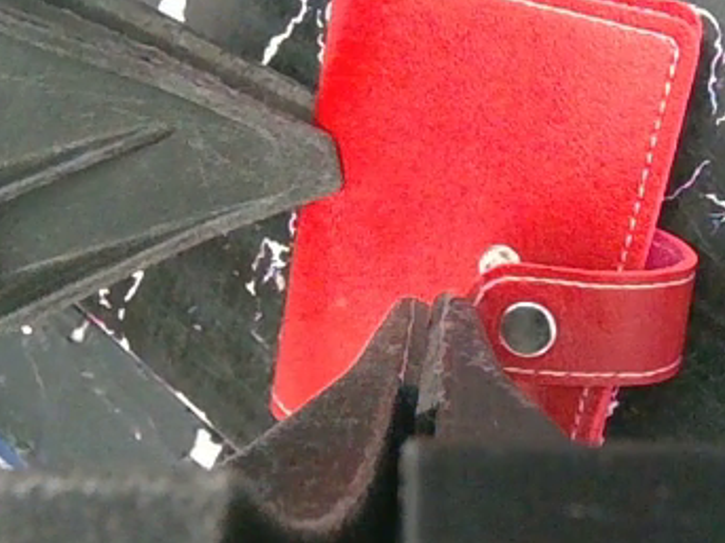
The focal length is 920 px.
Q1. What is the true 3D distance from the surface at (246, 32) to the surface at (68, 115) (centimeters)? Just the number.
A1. 6.1

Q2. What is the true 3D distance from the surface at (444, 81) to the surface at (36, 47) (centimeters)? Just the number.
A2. 7.0

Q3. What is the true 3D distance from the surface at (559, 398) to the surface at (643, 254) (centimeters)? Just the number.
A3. 3.0

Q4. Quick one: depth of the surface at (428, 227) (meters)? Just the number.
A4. 0.178

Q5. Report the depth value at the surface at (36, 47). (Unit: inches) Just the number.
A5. 6.2

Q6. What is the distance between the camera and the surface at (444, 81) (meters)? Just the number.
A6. 0.167

